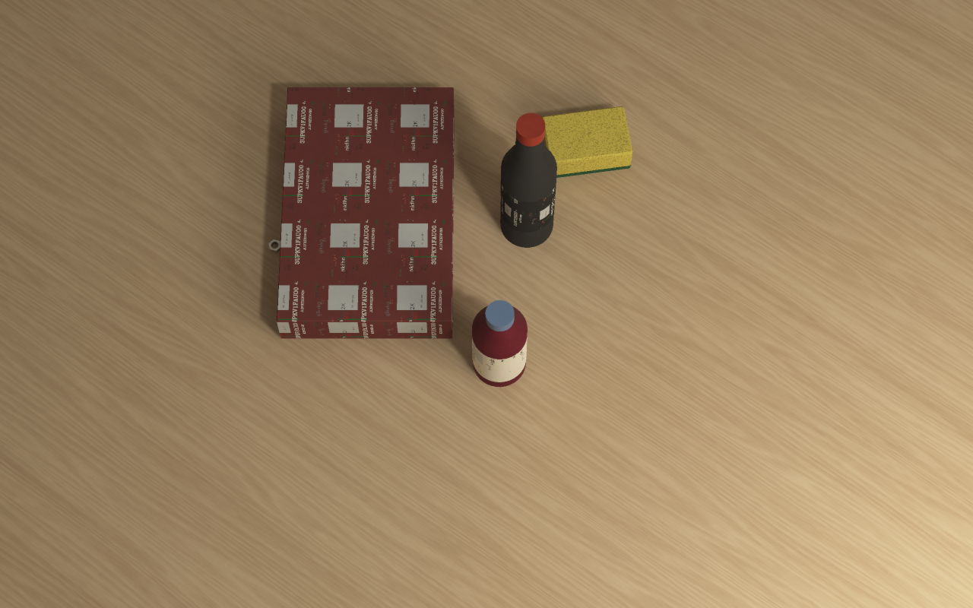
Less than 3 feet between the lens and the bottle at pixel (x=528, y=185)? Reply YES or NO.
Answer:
NO.
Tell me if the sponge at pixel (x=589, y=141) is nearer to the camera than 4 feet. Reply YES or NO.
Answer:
NO.
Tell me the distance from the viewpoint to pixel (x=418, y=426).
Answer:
The photo places pixel (x=418, y=426) at a depth of 7.0 feet.
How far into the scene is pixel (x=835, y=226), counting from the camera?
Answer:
The distance from the camera to pixel (x=835, y=226) is 7.3 feet.
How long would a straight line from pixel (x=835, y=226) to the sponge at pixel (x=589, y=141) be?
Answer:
Pixel (x=835, y=226) and the sponge at pixel (x=589, y=141) are 1.0 feet apart.
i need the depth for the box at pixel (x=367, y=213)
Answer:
The distance from the camera to the box at pixel (x=367, y=213) is 7.2 feet.
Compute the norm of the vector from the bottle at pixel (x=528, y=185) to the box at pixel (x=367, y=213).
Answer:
In the real scene, the bottle at pixel (x=528, y=185) and the box at pixel (x=367, y=213) are separated by 0.7 feet, point to point.
